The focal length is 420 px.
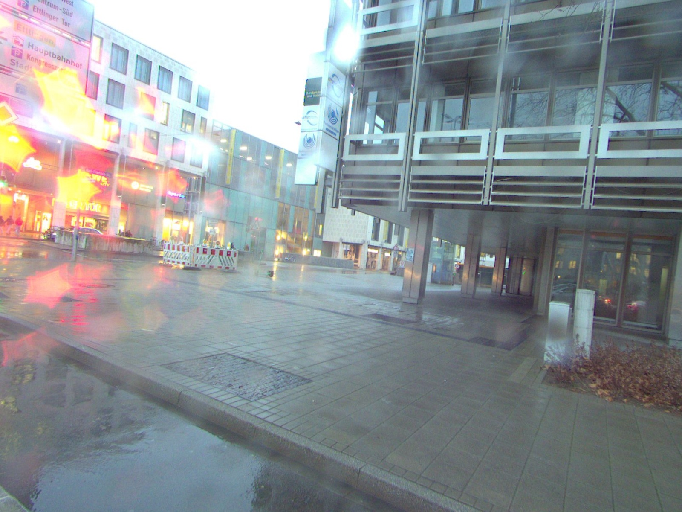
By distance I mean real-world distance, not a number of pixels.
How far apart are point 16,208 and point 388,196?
5014cm

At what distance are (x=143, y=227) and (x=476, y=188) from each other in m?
48.3

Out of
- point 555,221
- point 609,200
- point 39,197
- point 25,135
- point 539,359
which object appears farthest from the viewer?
point 39,197

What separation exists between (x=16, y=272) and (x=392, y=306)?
10554 millimetres

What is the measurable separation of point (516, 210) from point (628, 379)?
6772mm

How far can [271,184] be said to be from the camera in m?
68.5

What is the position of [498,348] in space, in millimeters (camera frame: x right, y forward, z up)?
(3067, 7962, -1718)

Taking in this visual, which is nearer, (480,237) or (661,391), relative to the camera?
(661,391)

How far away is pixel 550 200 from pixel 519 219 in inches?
76.1

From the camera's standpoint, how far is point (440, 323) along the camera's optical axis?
10477mm

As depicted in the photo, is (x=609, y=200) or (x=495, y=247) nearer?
(x=609, y=200)

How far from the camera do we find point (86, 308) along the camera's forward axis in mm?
7752

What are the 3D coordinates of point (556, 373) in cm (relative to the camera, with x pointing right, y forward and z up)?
(320, 603, -167)

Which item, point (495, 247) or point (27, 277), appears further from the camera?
point (495, 247)

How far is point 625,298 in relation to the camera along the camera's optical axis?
516 inches

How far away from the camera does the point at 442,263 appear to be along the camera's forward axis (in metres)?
42.3

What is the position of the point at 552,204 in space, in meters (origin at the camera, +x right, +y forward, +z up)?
(5.52, 10.71, 1.29)

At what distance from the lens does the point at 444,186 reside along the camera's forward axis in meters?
13.2

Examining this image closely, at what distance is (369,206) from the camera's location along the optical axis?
15034 millimetres

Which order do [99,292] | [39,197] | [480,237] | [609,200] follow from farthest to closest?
[39,197]
[480,237]
[609,200]
[99,292]

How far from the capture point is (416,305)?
13.7 m

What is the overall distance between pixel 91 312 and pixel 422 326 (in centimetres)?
653

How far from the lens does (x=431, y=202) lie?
12315mm
